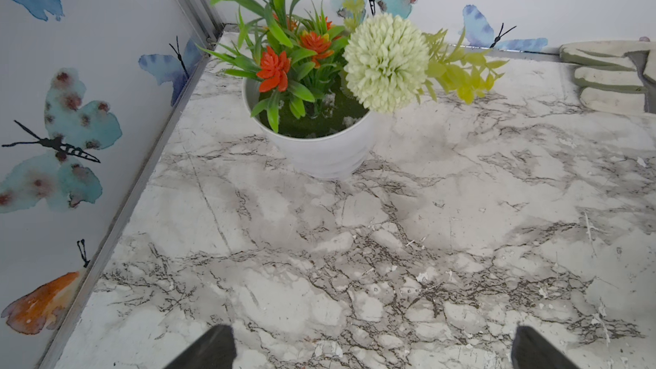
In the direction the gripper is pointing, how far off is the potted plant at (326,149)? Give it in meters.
0.167 metres

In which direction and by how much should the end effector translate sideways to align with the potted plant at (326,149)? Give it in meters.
0.035 metres to the left

